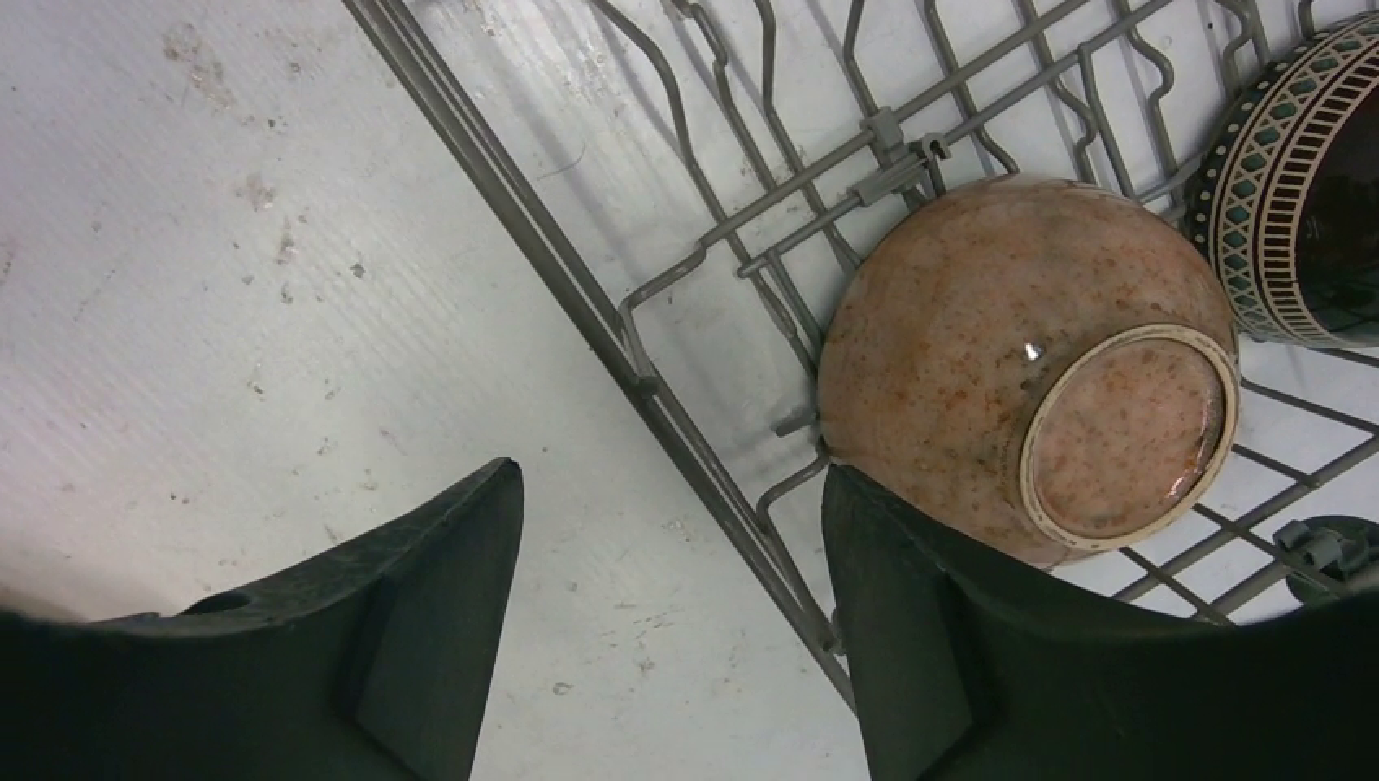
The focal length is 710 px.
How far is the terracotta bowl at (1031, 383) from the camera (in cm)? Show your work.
True span: about 11.3 cm
Edge pixels: (859, 273), (1225, 456)
Span in pixels = sqrt((1225 - 859)^2 + (456 - 273)^2) = 409 px
Distance = focal length * true span / span in pixels = 710 * 11.3 / 409 = 19.6 cm
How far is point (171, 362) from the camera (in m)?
0.212
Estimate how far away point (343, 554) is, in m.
0.093
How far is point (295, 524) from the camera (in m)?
0.235
